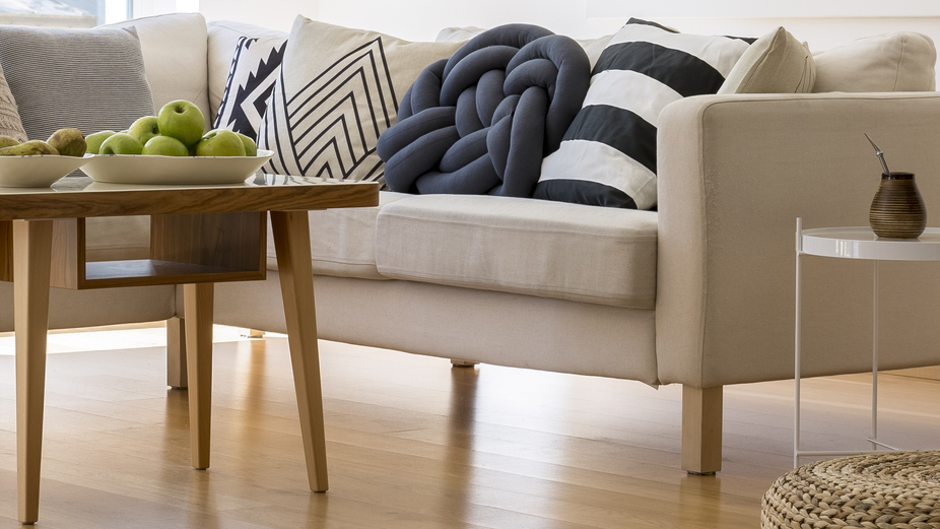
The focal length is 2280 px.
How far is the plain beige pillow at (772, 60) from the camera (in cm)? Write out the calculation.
Opposite edges: (718, 90), (812, 89)
Real size ≈ 17.6 cm
Size in the image = √((812 − 718)² + (90 − 89)²) = 94 px
Depth = focal length × real size / size in the image = 2280 × 17.6 / 94 = 426.9 cm
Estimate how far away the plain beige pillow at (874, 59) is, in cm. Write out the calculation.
Opposite edges: (813, 62), (936, 60)
Real size ≈ 23.7 cm
Size in the image = √((936 − 813)² + (62 − 60)²) = 123 px
Depth = focal length × real size / size in the image = 2280 × 23.7 / 123 = 439.3 cm
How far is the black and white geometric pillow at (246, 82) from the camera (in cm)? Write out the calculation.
Opposite edges: (265, 37), (234, 131)
Real size ≈ 23.7 cm
Size in the image = √((265 − 234)² + (131 − 37)²) = 99 px
Depth = focal length × real size / size in the image = 2280 × 23.7 / 99 = 545.8 cm
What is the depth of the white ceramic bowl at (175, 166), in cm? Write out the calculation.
Opposite edges: (80, 170), (259, 169)
Real size ≈ 27.5 cm
Size in the image = √((259 − 80)² + (170 − 169)²) = 179 px
Depth = focal length × real size / size in the image = 2280 × 27.5 / 179 = 350.3 cm
